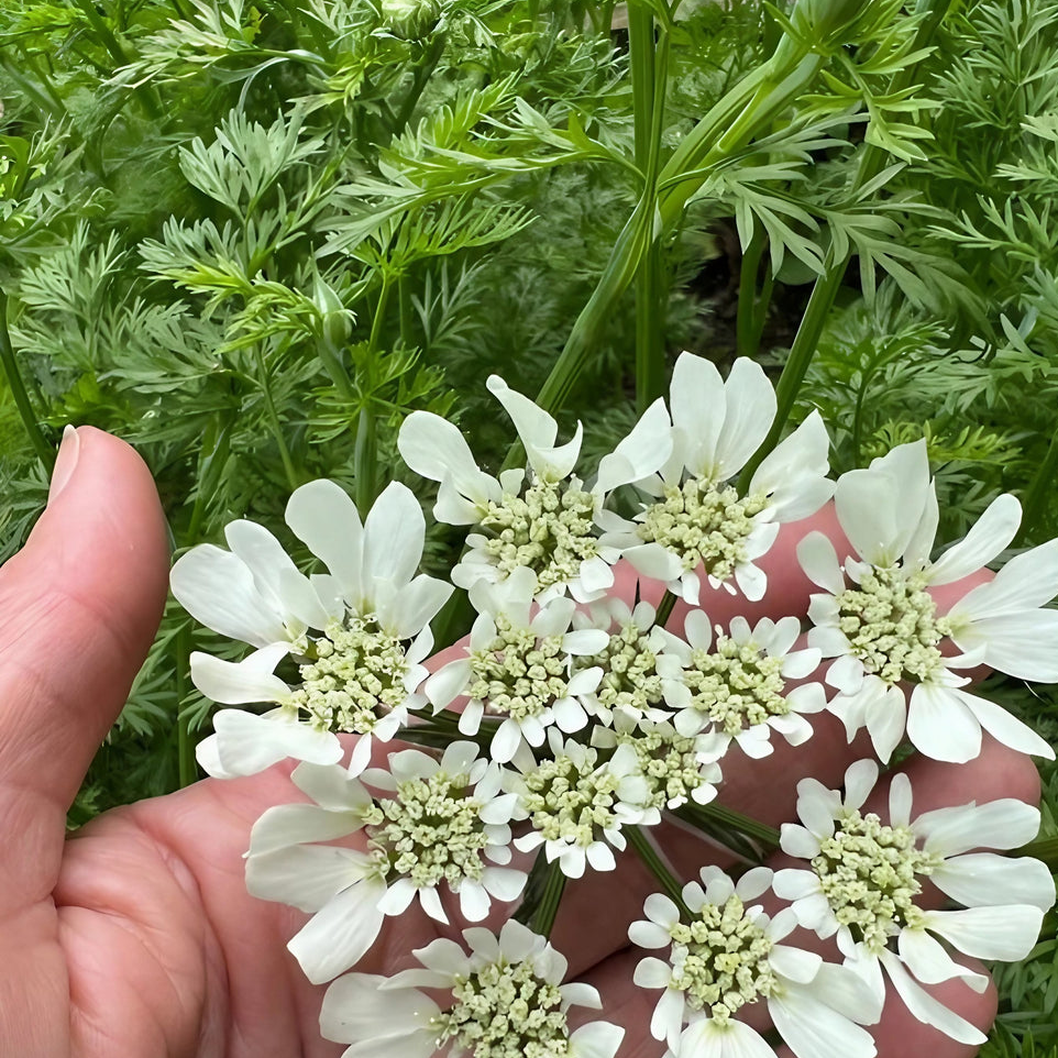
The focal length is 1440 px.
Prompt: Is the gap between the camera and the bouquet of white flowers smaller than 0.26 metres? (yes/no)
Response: Yes

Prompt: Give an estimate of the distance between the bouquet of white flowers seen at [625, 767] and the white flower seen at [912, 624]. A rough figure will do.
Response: 0.04 metres

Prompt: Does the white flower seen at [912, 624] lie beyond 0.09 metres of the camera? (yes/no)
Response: Yes

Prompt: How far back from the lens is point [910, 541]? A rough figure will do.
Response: 0.17 metres

